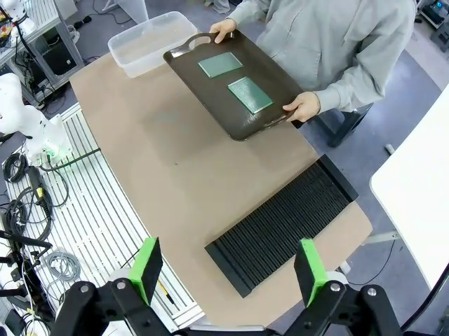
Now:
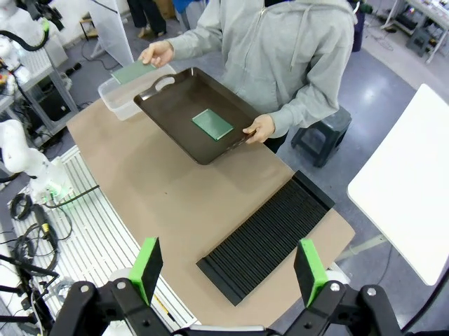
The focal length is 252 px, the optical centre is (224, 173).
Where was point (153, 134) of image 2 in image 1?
[167, 97]
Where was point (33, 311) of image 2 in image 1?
[23, 282]
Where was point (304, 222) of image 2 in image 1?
[324, 212]
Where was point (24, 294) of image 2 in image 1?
[15, 264]
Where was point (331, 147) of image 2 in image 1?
[348, 129]
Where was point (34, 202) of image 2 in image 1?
[29, 164]
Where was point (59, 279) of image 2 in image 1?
[52, 250]
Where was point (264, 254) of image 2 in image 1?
[278, 243]
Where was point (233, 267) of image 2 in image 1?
[244, 255]
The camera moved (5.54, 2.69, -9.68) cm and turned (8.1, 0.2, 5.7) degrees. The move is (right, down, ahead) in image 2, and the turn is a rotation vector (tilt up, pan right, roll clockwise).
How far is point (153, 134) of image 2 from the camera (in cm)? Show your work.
Match in image 1: (167, 97)
Lens distortion: small
Corrected for the turn = (167, 97) rotated by (-8.1, -0.2, -5.7) degrees = (162, 140)
Disparity in x = 162 - 153 = 9 px, too small to triangulate
Depth by eye ≈ 98.9 cm
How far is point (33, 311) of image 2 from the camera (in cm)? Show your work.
Match in image 1: (23, 282)
Lens distortion: too large to triangulate
Depth by eye ≈ 71.9 cm
